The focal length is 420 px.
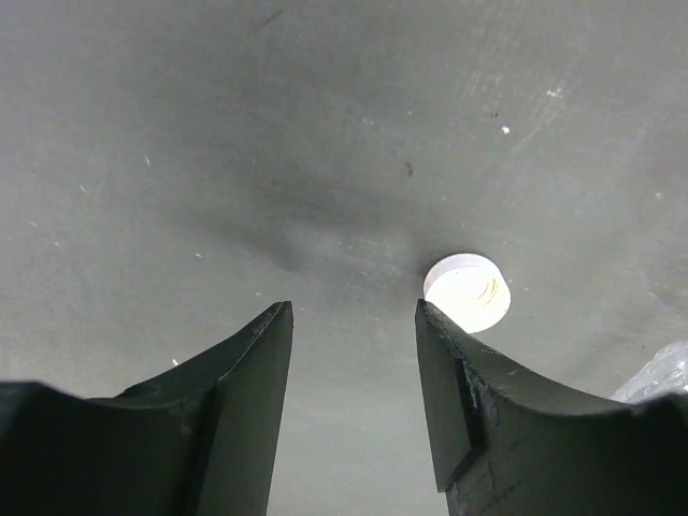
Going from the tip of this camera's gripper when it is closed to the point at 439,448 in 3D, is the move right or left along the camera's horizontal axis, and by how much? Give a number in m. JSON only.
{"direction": "right", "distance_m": 0.022}

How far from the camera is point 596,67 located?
0.392 ft

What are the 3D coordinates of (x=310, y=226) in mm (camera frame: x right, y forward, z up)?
(-14, 152, 12)

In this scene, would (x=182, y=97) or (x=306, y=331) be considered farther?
(x=306, y=331)

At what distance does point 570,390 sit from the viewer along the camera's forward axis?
0.07 metres

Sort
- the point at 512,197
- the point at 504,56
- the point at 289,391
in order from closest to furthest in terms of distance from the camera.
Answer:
the point at 504,56 → the point at 512,197 → the point at 289,391

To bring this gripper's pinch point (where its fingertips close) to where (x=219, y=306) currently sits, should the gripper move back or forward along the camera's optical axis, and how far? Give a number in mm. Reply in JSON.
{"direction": "forward", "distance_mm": 25}

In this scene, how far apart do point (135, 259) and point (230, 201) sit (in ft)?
0.16

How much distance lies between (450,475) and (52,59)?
15.9cm

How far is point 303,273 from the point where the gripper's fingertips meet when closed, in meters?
0.03

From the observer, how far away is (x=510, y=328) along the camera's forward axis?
6.83 inches

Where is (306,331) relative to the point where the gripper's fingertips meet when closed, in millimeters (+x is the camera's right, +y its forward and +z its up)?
(-19, 30, -12)

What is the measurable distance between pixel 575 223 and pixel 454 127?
57 mm

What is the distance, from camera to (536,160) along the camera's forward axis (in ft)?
0.44

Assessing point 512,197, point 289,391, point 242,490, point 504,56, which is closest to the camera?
point 242,490

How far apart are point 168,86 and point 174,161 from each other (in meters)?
0.02

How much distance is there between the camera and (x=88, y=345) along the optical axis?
0.624 feet

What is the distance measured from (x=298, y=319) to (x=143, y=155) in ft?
0.28

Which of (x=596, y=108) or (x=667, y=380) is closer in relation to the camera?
(x=596, y=108)

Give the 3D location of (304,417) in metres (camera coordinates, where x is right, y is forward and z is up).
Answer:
(-0.023, 0.211, -0.080)

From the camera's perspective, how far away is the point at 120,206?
0.495 feet

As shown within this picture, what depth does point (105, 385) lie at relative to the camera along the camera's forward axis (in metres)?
0.20

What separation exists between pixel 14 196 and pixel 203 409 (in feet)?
0.45

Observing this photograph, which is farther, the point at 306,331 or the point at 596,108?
the point at 306,331

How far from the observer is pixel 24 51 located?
4.88 inches

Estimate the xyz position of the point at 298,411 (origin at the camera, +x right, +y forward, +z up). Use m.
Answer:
(-0.026, 0.209, -0.076)

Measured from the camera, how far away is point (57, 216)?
15.4 cm
